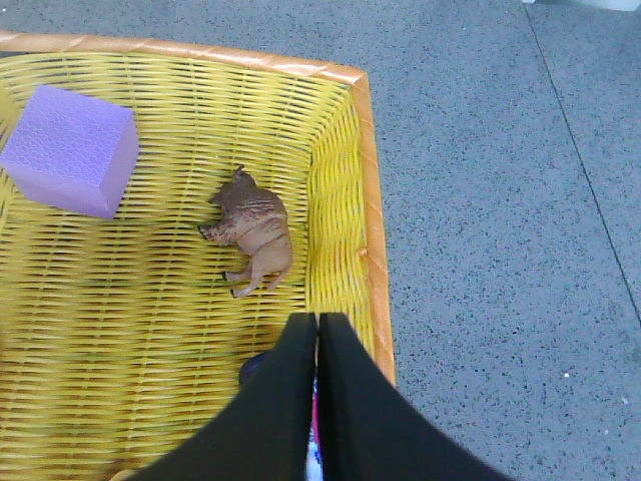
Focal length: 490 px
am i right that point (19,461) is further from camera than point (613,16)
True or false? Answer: false
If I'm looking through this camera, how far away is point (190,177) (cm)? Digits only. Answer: 38
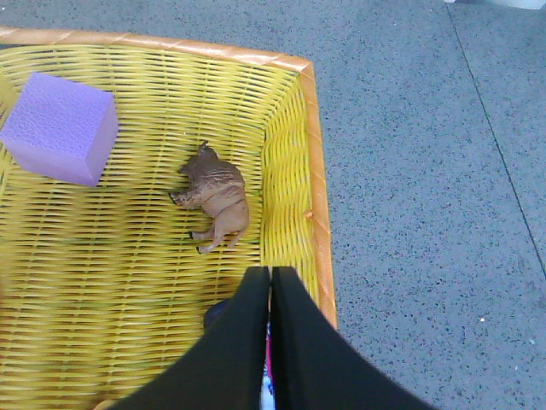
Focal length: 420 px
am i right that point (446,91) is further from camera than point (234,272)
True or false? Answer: true
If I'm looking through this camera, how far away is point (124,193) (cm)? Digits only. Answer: 36
